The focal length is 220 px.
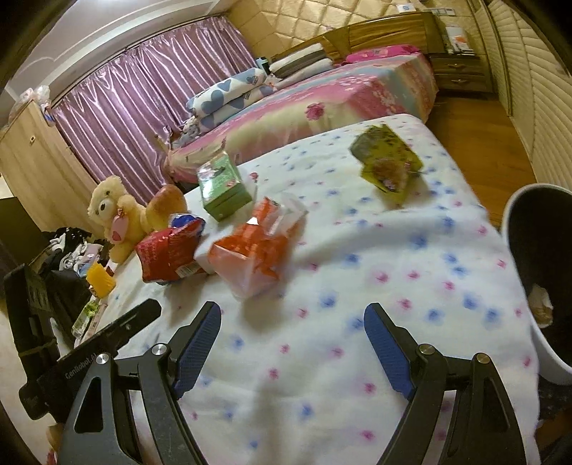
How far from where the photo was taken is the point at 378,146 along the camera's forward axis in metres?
0.163

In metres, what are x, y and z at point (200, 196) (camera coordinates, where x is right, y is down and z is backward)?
(-0.189, -0.103, -0.425)

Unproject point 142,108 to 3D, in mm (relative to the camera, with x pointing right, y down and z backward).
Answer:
(-1610, -1501, -1641)

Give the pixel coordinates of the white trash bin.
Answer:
(536,271)

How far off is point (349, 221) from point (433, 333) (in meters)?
0.114

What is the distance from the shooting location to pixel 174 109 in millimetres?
1918

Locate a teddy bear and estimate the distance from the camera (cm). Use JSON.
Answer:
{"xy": [114, 214], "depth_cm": 40.5}

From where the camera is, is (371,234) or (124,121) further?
(124,121)

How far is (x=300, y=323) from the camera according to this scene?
0.142m

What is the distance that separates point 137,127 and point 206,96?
102.6 centimetres

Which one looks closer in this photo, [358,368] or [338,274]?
[358,368]

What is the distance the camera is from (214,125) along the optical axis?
1493 millimetres

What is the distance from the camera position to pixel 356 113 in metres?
0.528

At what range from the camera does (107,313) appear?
0.320 meters

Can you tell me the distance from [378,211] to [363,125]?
0.225 metres

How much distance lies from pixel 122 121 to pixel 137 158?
491 millimetres

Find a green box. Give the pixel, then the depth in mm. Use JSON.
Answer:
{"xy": [222, 186], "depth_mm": 225}

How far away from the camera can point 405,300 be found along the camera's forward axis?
118 millimetres

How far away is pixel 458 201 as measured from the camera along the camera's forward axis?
0.140 metres

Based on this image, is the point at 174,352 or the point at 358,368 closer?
the point at 174,352

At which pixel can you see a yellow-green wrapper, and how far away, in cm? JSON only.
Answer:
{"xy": [387, 161], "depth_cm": 16.4}
